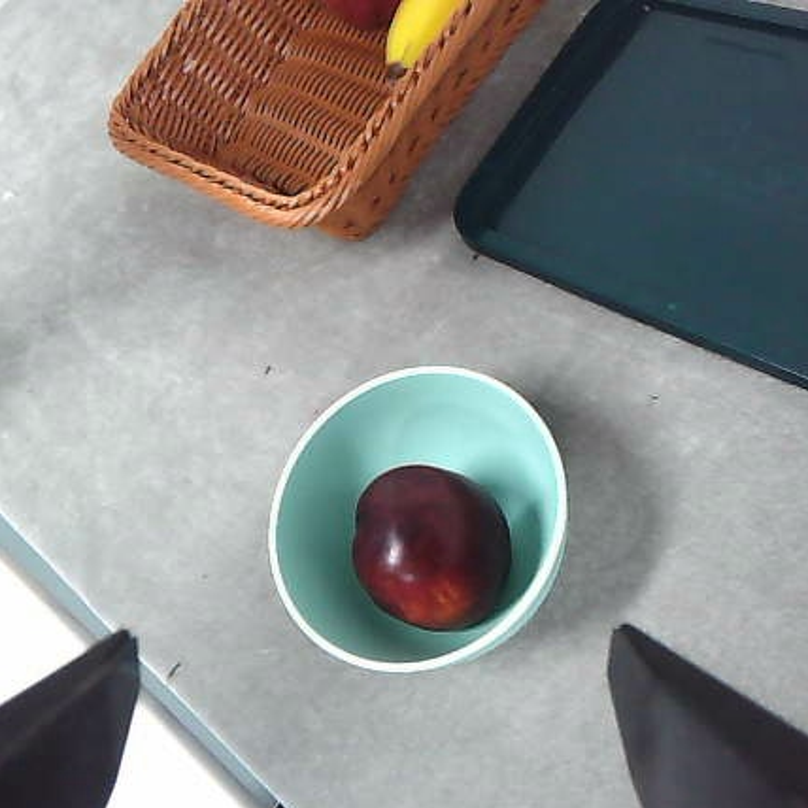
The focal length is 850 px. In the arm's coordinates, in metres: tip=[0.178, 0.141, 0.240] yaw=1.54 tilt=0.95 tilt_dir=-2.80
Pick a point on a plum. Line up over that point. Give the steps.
Plum: at (433, 544)
Spot straight below the gripper: (651, 806)
Error right in the image ≈ -0.055 m
Error up in the image ≈ 0.083 m
Image right, in the arm's axes = (cos(yaw), sin(yaw)) = (cos(1.54), sin(1.54)) = (0.031, 1.000)
Image up, in the arm's axes = (-sin(yaw), cos(yaw)) = (-1.000, 0.031)
Move = error right * image right + error up * image up = -0.055 * (0.031, 1.000) + 0.083 * (-1.000, 0.031) = (-0.085, -0.052) m
Target = tip + move = (0.178, 0.141) + (-0.085, -0.052) = (0.093, 0.089) m
Length of the move = sqrt((-0.085)^2 + (-0.052)^2) = 0.100 m
Lined up already (within 0.02 m)? 0.100 >= 0.02, so no
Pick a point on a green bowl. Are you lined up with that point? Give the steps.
Green bowl: at (323, 474)
Spot straight below the gripper: (651, 806)
Error right in the image ≈ -0.108 m
Error up in the image ≈ 0.128 m
Image right, in the arm's axes = (cos(yaw), sin(yaw)) = (cos(1.54), sin(1.54)) = (0.031, 1.000)
Image up, in the arm's axes = (-sin(yaw), cos(yaw)) = (-1.000, 0.031)
Move = error right * image right + error up * image up = -0.108 * (0.031, 1.000) + 0.128 * (-1.000, 0.031) = (-0.131, -0.104) m
Target = tip + move = (0.178, 0.141) + (-0.131, -0.104) = (0.047, 0.037) m
Length of the move = sqrt((-0.131)^2 + (-0.104)^2) = 0.167 m
Lined up (within 0.02 m)? 0.167 >= 0.02, so no
